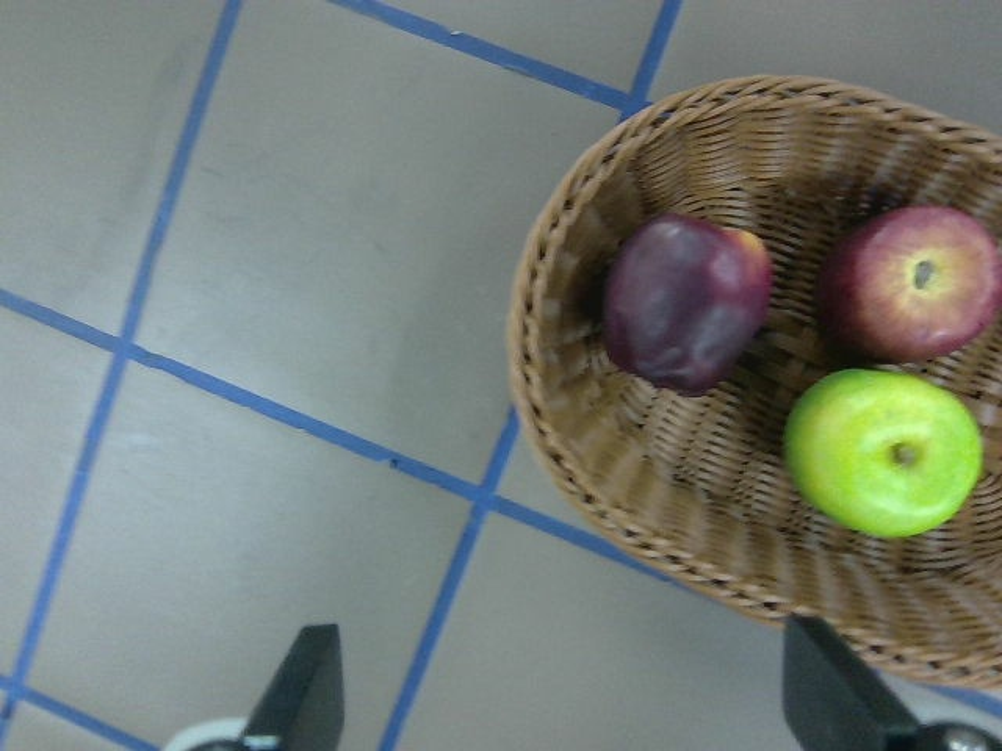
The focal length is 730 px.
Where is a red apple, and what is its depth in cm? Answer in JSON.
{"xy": [910, 288], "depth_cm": 31.5}
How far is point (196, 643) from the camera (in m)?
0.456
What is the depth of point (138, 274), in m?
0.441
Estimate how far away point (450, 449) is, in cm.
42.8
